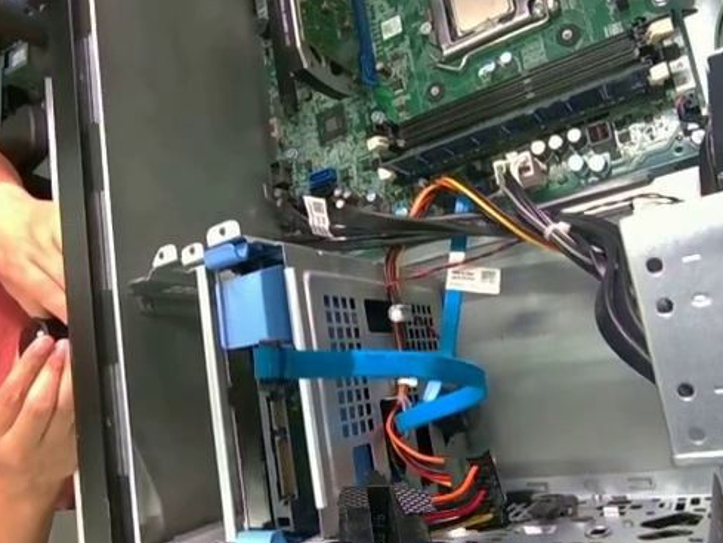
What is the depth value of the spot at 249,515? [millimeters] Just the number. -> 215
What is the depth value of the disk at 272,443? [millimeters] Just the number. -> 213
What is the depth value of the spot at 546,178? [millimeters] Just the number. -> 304
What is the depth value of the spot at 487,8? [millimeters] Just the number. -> 326
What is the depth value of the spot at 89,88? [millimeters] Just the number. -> 265
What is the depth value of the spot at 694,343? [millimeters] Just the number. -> 138
